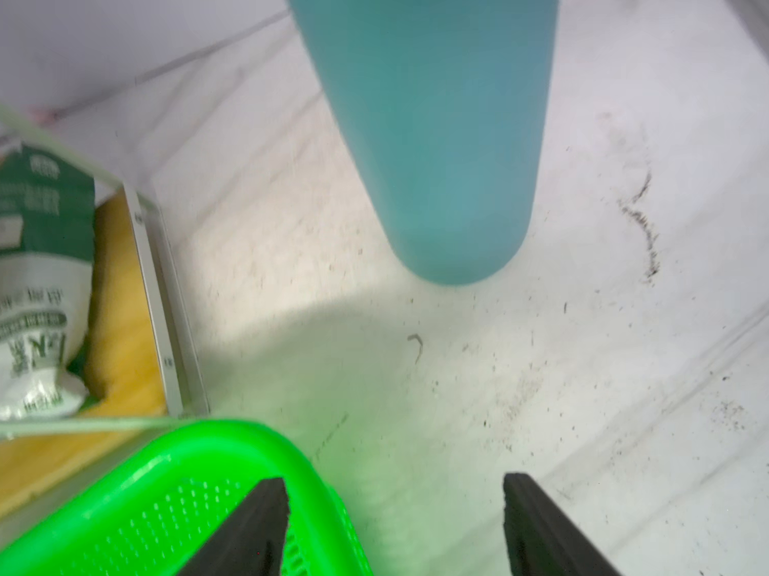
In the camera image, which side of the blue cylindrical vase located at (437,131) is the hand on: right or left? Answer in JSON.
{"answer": "left"}
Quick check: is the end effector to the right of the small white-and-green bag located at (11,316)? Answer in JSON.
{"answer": true}
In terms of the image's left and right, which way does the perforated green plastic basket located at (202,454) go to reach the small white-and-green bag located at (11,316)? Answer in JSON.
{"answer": "left"}
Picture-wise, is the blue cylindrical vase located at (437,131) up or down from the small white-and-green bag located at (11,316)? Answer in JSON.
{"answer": "up"}
